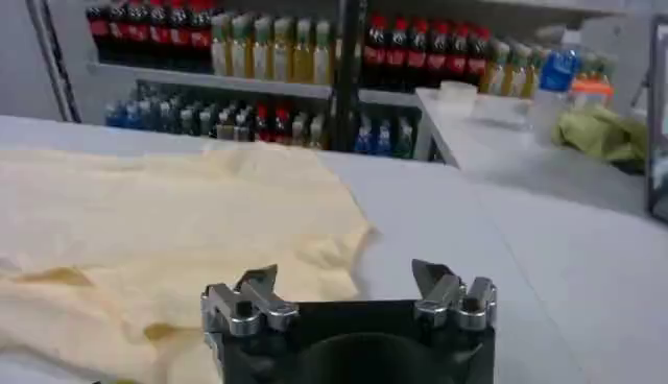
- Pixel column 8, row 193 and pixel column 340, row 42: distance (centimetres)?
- Best guess: 92.5 cm.
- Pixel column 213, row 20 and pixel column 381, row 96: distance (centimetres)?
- Best guess: 62.8 cm.
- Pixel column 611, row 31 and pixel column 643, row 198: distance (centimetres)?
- Best guess: 110.6 cm.
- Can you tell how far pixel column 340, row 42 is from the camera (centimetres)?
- Estimated at 107.3 cm.
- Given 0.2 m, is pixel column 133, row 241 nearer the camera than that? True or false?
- False.
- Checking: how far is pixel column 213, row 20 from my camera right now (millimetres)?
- 1163 mm, roughly.
